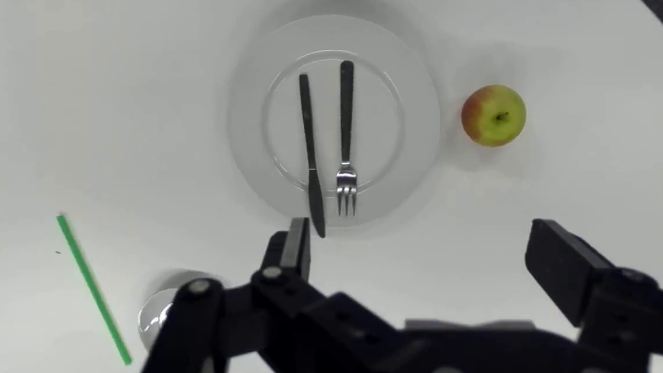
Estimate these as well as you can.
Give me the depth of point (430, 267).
0.539 m
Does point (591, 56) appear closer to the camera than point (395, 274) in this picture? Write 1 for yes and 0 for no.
1
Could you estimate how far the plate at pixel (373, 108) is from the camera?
0.485 m
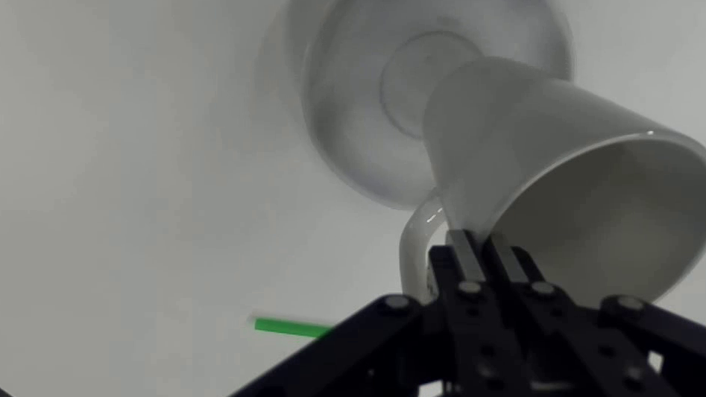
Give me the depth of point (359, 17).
0.269 m
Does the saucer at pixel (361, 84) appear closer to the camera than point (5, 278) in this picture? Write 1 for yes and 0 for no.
1
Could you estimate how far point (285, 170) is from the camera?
0.313 m
